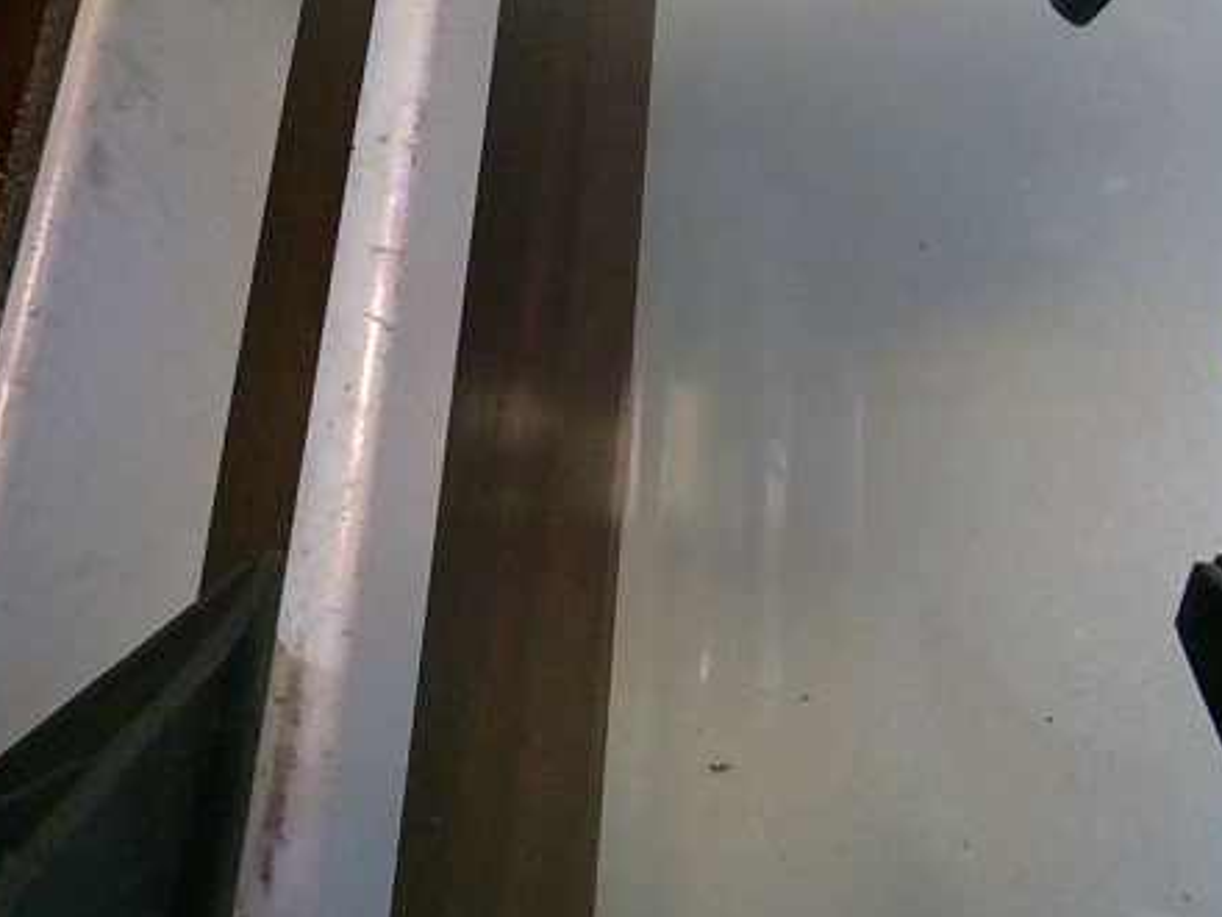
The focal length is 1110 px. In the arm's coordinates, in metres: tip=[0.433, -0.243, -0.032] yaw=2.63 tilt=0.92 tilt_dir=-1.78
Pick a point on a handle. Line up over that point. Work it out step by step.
Handle: pixel (395, 382)
Spot straight below the gripper: (914, 693)
Offset right in the image: about -0.023 m
Offset up in the image: about 0.017 m
Image right, in the arm's axes = (cos(yaw), sin(yaw)) = (cos(2.63), sin(2.63)) = (-0.872, 0.490)
Image up, in the arm's axes = (-sin(yaw), cos(yaw)) = (-0.490, -0.872)
Move = offset right * image right + offset up * image up = -0.023 * (-0.872, 0.490) + 0.017 * (-0.490, -0.872) = (0.012, -0.026) m
Target = tip + move = (0.433, -0.243) + (0.012, -0.026) = (0.445, -0.269) m
Length of the move = sqrt(0.012^2 + (-0.026)^2) = 0.029 m
Lined up before the move (within 0.02 m)? 0.029 >= 0.02, so no
